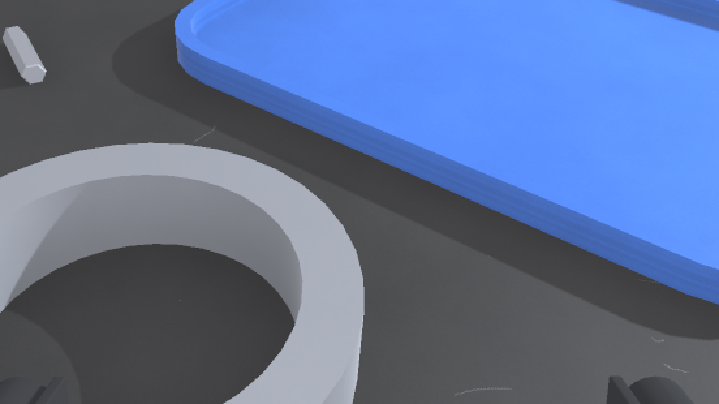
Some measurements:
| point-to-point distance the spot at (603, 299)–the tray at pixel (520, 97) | 9 cm. |
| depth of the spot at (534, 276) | 21 cm. |
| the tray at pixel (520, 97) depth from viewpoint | 27 cm. |
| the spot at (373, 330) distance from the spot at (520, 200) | 6 cm. |
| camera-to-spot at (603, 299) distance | 20 cm. |
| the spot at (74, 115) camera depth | 25 cm. |
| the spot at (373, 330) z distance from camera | 19 cm. |
